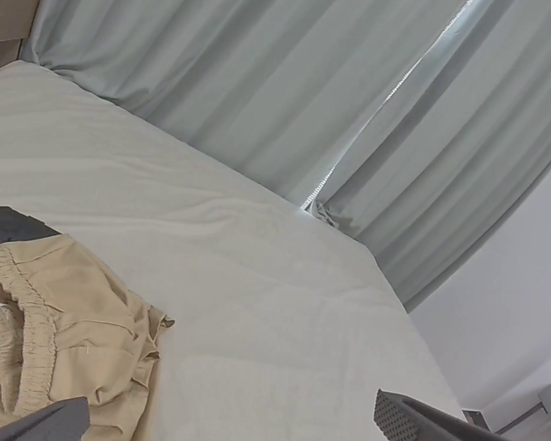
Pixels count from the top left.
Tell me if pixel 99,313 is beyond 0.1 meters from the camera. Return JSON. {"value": true}
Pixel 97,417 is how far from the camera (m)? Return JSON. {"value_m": 0.250}
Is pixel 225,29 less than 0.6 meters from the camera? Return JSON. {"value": false}
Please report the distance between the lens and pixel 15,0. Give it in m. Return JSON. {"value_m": 0.627}
